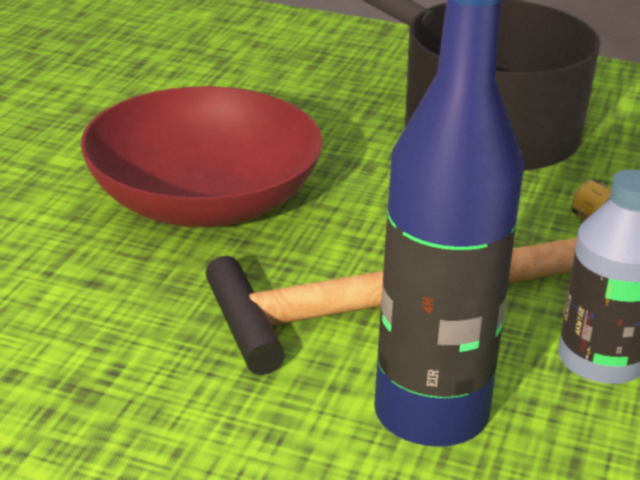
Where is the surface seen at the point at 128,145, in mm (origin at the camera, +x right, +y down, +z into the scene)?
(-163, -81, 1034)

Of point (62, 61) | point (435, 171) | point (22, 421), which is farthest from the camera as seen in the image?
point (62, 61)

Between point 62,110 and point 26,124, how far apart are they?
4.1 cm

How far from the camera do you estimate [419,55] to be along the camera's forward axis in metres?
1.059

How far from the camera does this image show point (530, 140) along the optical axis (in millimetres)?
1051

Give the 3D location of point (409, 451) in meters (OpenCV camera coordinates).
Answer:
(0.056, 0.132, 0.759)

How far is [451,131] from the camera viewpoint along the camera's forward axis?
65.9 cm

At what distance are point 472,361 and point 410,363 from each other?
3.7 cm

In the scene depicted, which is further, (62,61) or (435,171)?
(62,61)

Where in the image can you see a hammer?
(331, 298)

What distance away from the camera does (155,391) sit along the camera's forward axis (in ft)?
2.626

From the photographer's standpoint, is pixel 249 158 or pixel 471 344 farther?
pixel 249 158

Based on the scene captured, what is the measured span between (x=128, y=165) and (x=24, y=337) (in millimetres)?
225

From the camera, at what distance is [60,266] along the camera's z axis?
921mm

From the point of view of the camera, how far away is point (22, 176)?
1.034m

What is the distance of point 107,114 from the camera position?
1.019 meters

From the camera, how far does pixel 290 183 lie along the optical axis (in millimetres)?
934

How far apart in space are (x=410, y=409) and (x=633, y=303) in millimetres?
164
